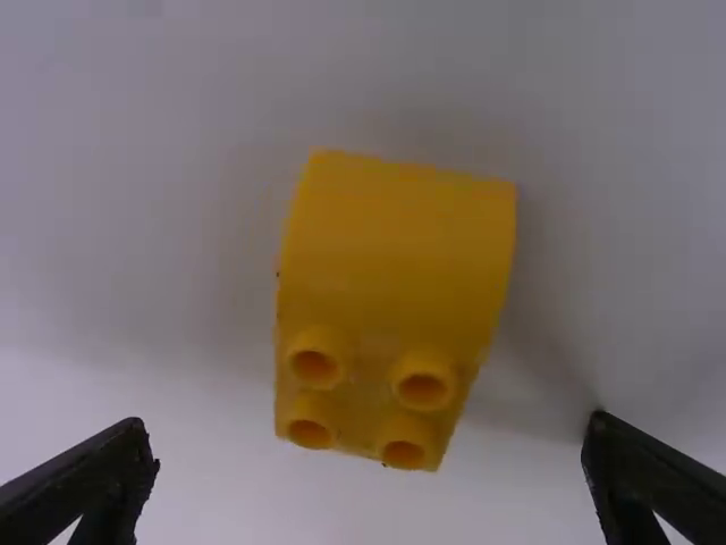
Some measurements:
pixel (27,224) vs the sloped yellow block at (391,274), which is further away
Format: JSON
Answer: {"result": "pixel (27,224)"}
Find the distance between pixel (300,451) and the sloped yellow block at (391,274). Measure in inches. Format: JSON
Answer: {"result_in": 3.0}
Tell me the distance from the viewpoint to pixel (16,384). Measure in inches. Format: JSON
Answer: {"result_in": 4.8}
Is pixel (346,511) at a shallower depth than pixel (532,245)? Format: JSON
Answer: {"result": false}
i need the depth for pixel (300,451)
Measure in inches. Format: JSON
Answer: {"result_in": 4.6}
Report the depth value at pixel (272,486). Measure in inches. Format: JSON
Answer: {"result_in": 5.1}
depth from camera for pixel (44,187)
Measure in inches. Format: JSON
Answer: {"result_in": 3.3}
